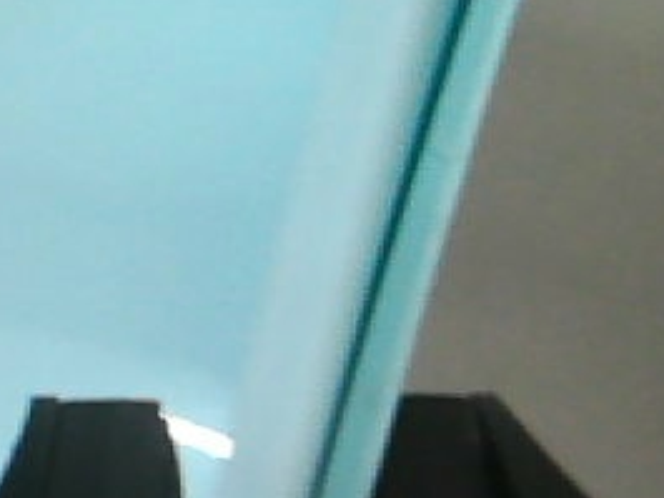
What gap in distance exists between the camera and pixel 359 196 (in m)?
0.104

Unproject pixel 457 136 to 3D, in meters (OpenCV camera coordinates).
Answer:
(0.011, -0.010, 0.109)

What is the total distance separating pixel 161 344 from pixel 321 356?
0.437ft

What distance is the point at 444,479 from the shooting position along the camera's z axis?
0.101 meters

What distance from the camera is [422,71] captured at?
10.3cm

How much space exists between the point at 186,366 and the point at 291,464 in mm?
133

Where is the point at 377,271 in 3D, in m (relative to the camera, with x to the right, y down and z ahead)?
(0.004, 0.002, 0.107)

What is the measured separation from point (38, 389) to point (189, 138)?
53 millimetres

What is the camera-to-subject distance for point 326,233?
0.106 meters

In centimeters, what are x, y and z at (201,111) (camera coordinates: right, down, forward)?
(-2.3, -2.4, 21.7)

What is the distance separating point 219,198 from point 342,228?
0.123 metres

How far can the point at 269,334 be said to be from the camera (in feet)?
0.345

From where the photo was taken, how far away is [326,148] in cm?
10.6

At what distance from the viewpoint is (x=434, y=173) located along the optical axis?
109mm

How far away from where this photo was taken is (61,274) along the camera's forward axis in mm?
220

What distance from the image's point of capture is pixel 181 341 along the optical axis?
0.230 metres
